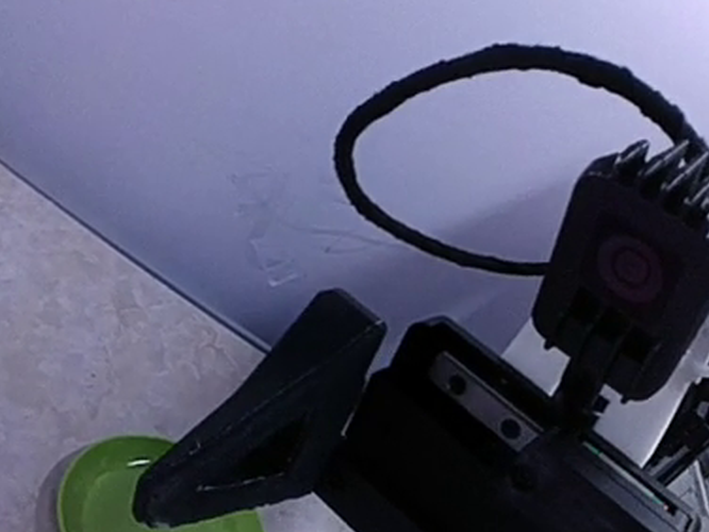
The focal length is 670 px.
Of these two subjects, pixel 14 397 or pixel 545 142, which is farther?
pixel 545 142

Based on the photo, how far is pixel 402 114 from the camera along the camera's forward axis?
0.637 meters

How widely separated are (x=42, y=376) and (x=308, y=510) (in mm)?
237

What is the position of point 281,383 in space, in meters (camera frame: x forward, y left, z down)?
(0.156, 0.017, 0.028)

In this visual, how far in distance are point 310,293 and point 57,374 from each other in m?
0.310

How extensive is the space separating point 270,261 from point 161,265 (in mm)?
135

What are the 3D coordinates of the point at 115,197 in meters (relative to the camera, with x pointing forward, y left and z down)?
(0.726, 0.272, -0.081)

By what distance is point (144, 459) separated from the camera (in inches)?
17.66

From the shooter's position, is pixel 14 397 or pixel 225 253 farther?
pixel 225 253

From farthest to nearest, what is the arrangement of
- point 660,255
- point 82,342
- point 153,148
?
point 153,148, point 82,342, point 660,255

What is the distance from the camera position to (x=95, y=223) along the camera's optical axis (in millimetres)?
744

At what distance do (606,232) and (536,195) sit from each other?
53.5cm

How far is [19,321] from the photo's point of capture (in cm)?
49.4

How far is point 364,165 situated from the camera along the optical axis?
0.663 metres

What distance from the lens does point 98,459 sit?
1.387ft

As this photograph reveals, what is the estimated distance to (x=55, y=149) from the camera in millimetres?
720

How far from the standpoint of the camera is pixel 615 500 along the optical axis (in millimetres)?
142

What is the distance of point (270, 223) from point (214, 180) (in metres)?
0.077

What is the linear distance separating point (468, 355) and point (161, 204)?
1.962 ft

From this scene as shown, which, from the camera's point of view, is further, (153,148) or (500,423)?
(153,148)

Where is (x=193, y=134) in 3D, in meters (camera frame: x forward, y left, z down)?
(0.685, 0.171, -0.139)

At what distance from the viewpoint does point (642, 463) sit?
0.532 feet

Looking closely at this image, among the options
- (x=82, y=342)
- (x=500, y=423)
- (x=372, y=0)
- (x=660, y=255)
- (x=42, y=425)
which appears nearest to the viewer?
(x=660, y=255)
